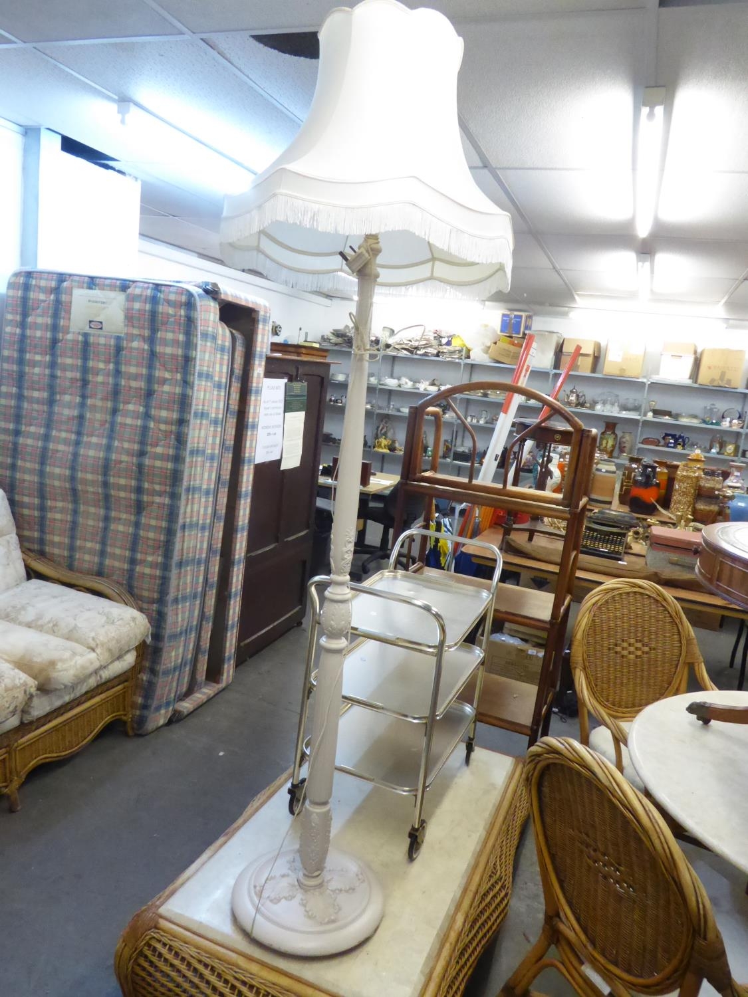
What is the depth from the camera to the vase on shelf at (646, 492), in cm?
413.3
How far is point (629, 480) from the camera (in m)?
4.406
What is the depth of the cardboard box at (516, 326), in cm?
693.0
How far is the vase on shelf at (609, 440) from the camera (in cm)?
634.8
